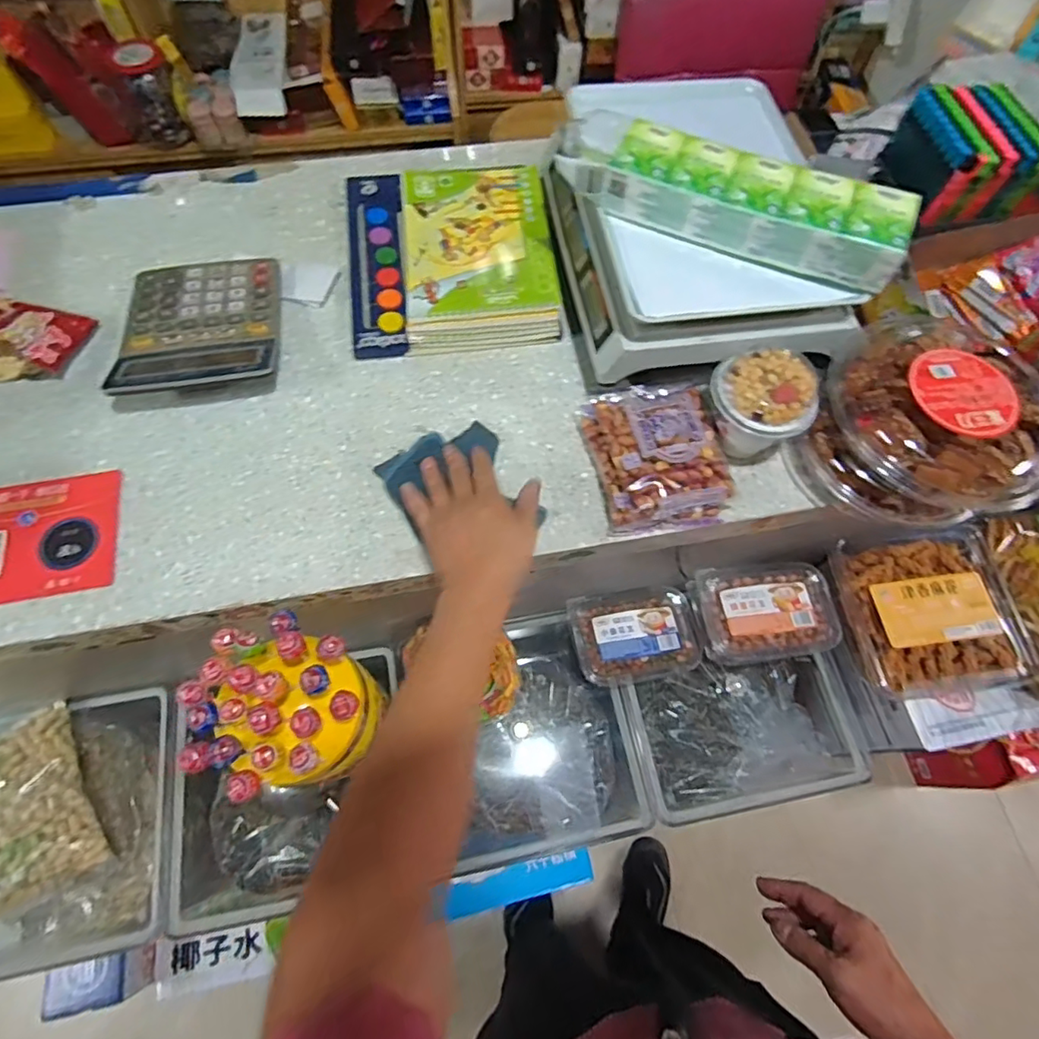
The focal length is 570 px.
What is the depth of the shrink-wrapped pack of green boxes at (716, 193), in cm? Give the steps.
Edge pixels: (556, 153), (906, 249)
Physical size ≈ 33.4 cm
Apparent size = √((906 - 556)² + (249 - 153)²) = 363 px
Distance = focal length · physical size / apparent size = 570 · 33.4 / 363 = 52.4 cm
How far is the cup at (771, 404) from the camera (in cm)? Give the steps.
Edge pixels: (764, 348), (764, 457)
Physical size ≈ 10.6 cm
Apparent size = 457 - 348 = 109 px
Distance = focal length · physical size / apparent size = 570 · 10.6 / 109 = 55.4 cm
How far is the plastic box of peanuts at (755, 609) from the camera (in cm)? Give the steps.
Edge pixels: (696, 614), (837, 614)
Physical size ≈ 18.4 cm
Apparent size = 837 - 696 = 141 px
Distance = focal length · physical size / apparent size = 570 · 18.4 / 141 = 74.4 cm
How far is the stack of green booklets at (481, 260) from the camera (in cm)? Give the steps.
Edge pixels: (481, 168), (481, 349)
Physical size ≈ 20.9 cm
Apparent size = 349 - 168 = 181 px
Distance = focal length · physical size / apparent size = 570 · 20.9 / 181 = 65.8 cm
